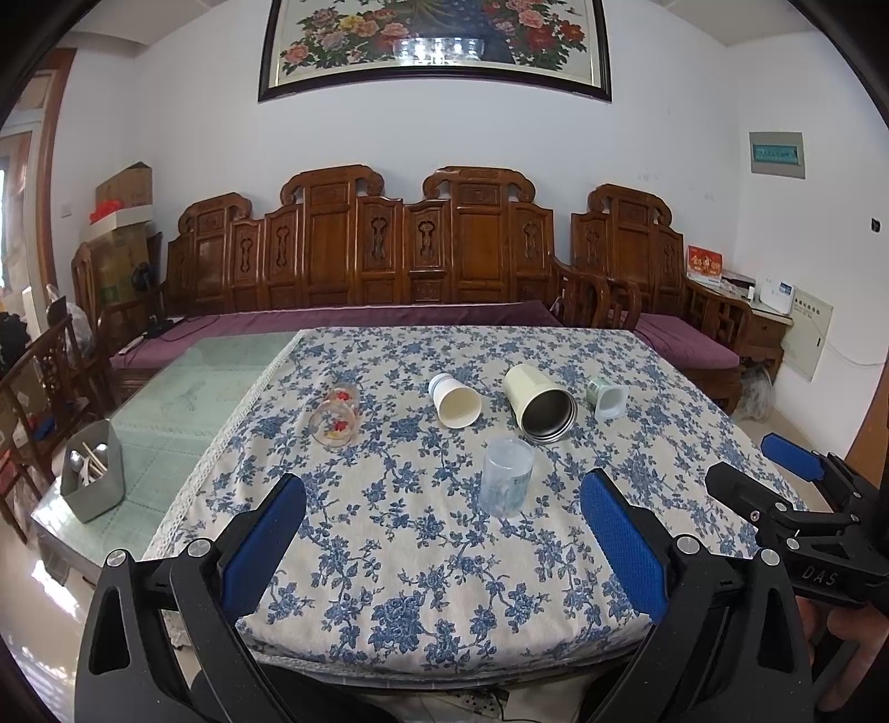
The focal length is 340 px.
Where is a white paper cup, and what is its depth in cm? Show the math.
Pixel: (457, 401)
Endpoints: (440, 421), (463, 383)
Span in the image = sqrt((463 - 440)**2 + (421 - 383)**2) = 44 px
Actual span ~ 6.8 cm
Depth = focal length * actual span / span in the image = 340 * 6.8 / 44 = 52.5 cm
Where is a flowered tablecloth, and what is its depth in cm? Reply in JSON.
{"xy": [423, 556], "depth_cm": 33.2}
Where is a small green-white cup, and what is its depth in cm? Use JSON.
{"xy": [608, 397], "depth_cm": 54.4}
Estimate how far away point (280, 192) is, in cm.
141.4
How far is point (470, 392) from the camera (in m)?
0.524
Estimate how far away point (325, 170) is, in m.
1.354
